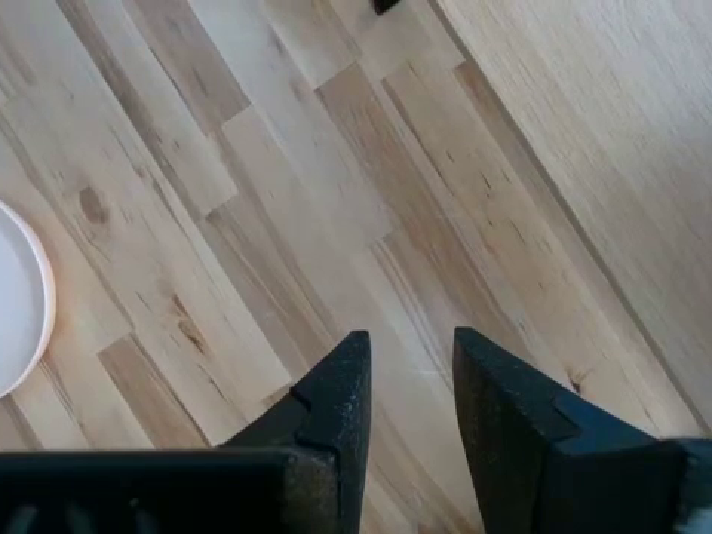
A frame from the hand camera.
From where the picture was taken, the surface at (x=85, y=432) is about 0.405 m away.
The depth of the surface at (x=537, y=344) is 0.347 m.
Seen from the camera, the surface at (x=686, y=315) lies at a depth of 0.194 m.
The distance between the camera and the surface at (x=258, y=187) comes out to 0.367 m.
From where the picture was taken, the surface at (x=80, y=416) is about 0.404 m away.
